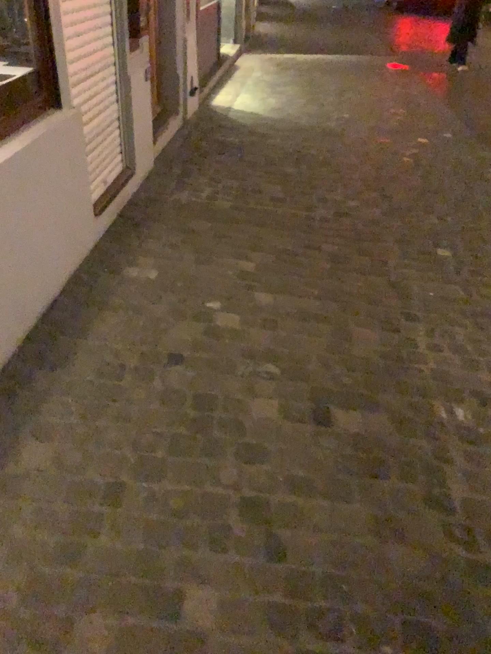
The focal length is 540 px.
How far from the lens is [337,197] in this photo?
12.1 ft

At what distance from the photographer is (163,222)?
3074mm

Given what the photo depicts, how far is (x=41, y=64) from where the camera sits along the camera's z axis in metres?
2.24

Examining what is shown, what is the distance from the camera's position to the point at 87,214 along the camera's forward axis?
8.55 ft

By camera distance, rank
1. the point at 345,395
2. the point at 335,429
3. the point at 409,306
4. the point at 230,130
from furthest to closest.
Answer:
the point at 230,130
the point at 409,306
the point at 345,395
the point at 335,429

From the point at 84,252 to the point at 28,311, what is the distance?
0.59 metres

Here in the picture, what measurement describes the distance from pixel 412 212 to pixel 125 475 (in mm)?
2772

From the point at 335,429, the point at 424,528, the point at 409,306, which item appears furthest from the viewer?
the point at 409,306

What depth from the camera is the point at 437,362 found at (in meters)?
2.19

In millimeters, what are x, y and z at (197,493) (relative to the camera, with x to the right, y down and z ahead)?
(-136, 495, 1537)

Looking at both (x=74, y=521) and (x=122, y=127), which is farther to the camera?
(x=122, y=127)

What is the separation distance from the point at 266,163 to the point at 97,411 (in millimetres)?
2872

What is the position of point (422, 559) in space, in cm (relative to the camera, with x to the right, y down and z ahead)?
(47, 64, 144)

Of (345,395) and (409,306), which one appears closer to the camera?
(345,395)

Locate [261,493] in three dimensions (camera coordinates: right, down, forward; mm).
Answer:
(47, 503, 1563)

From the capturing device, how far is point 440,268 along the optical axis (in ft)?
9.57

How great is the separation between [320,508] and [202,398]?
559 mm

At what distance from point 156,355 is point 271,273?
0.89m

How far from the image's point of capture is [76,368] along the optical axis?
1.94 m

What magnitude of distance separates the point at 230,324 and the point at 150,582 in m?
1.16

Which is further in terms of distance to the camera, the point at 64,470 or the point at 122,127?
the point at 122,127

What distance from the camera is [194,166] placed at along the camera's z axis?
3928mm

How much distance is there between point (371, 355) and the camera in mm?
2189
